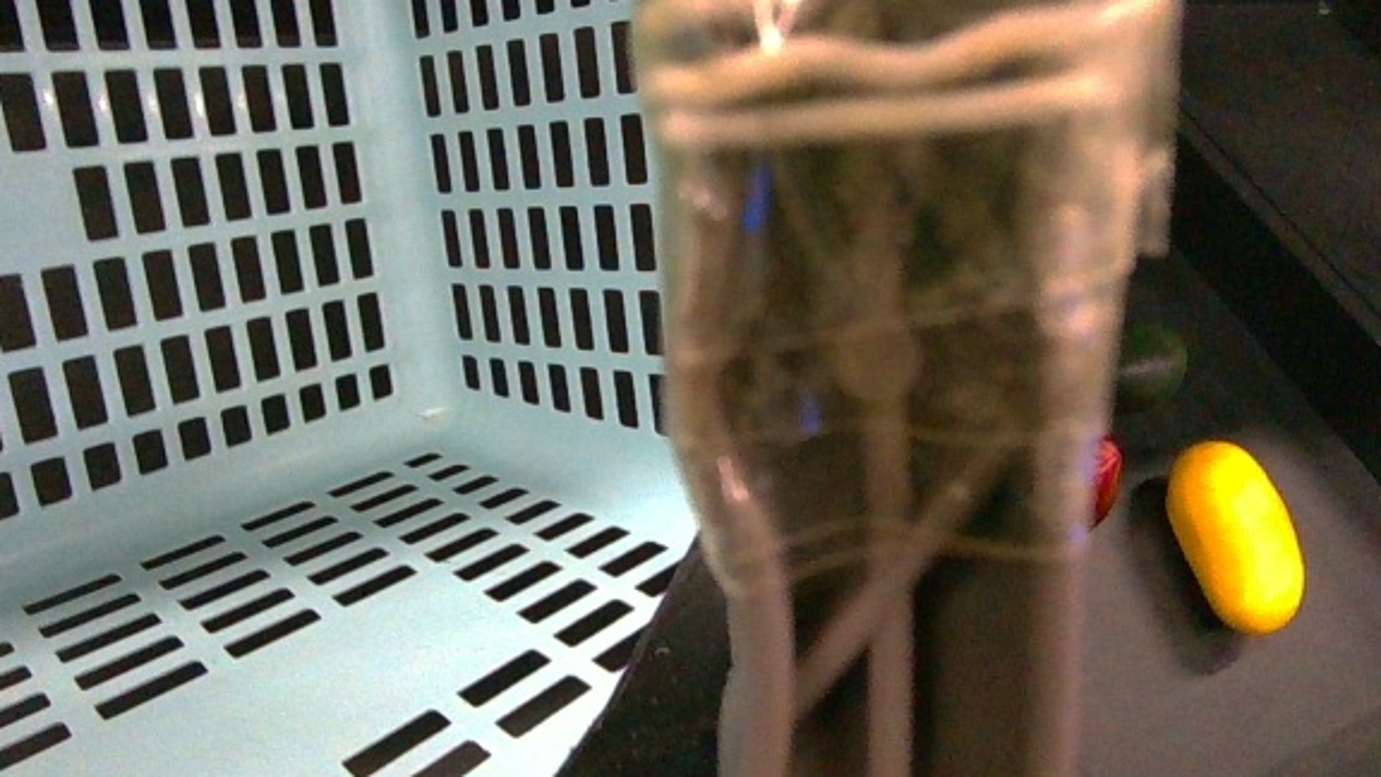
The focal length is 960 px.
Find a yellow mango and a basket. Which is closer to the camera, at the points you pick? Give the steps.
Yellow mango: pixel (1228, 516), depth: about 63.0 cm
Basket: pixel (303, 512), depth: about 32.9 cm
Compare the depths: 32.9 < 63.0
Answer: basket
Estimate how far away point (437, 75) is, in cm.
35.0
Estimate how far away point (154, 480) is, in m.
0.32
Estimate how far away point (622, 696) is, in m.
0.08
